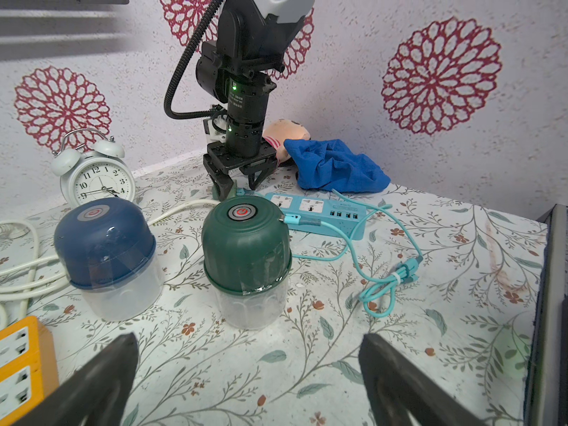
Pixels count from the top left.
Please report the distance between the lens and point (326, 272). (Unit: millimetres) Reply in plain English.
Looks like 315 mm.
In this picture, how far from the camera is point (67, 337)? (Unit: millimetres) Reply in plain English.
That's 230 mm.
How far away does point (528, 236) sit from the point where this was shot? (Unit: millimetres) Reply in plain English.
It's roughly 371 mm from the lens.
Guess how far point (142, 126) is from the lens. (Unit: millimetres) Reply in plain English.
Approximately 577 mm.
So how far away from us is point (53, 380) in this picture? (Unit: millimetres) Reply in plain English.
Approximately 188 mm.
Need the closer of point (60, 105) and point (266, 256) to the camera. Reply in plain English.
Point (266, 256) is closer.
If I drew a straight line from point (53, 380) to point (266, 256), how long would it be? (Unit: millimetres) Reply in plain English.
Best guess: 216 mm.
